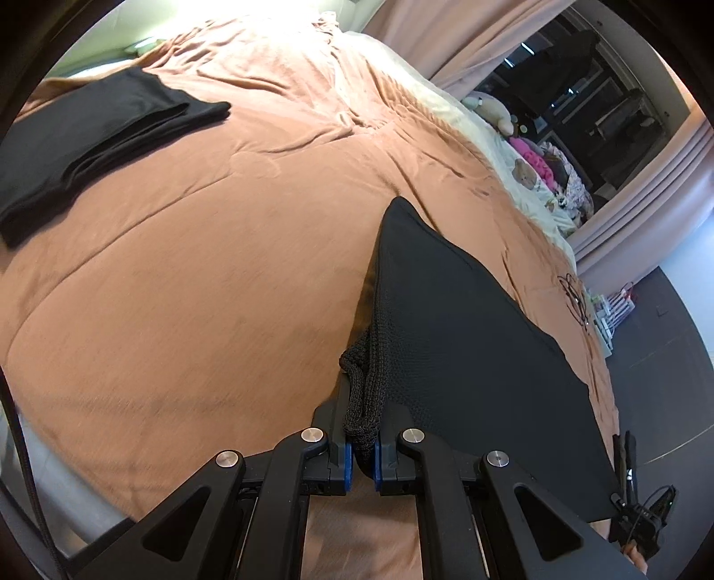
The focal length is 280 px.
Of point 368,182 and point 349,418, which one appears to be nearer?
point 349,418

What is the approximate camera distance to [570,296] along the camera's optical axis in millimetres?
758

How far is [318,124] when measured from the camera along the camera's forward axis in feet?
1.235

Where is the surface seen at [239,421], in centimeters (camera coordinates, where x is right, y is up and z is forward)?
(-6.0, -5.8, 12.3)

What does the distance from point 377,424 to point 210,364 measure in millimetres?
96

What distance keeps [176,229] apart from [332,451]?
0.576 ft

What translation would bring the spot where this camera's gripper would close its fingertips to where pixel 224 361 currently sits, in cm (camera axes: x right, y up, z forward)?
(-7.3, 0.6, 0.5)

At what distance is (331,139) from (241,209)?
0.250 meters

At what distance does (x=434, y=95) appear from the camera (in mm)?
767

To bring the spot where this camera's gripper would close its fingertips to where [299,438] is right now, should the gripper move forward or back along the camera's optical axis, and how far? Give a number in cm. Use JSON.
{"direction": "back", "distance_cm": 5.5}

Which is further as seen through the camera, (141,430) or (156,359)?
(156,359)

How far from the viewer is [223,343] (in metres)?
0.140

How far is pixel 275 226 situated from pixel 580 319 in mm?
1007

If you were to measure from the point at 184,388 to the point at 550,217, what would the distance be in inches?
58.45

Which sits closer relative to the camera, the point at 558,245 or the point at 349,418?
the point at 349,418

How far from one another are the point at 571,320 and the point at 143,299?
3.155 feet

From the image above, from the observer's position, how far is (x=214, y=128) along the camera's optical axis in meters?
0.234

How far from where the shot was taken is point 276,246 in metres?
0.205

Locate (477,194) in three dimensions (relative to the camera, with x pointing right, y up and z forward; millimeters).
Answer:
(345, 330, 693)

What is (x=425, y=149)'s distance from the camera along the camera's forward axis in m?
0.649

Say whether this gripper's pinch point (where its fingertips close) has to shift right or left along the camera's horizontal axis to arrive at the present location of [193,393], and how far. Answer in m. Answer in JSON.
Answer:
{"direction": "left", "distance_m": 0.083}

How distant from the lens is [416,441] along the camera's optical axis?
0.075m

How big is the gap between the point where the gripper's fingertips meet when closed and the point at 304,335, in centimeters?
5.8

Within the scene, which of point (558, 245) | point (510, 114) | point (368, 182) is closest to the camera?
point (368, 182)

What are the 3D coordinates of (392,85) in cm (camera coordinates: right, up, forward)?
(11.5, 74.2, 68.7)

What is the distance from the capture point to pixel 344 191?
0.301 metres

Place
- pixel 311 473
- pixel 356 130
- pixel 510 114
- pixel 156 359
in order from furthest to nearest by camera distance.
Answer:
pixel 510 114 > pixel 356 130 > pixel 156 359 > pixel 311 473
